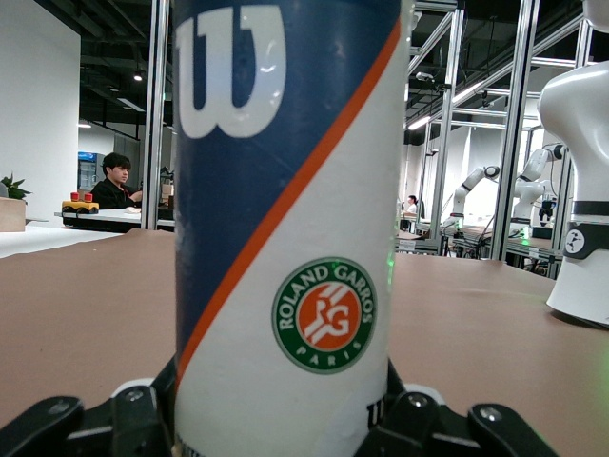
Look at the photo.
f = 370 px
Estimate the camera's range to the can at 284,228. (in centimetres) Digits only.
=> 8.4
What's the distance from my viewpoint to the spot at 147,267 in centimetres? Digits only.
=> 69.2
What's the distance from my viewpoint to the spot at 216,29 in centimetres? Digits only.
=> 8.1
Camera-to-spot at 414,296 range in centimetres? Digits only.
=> 64.0
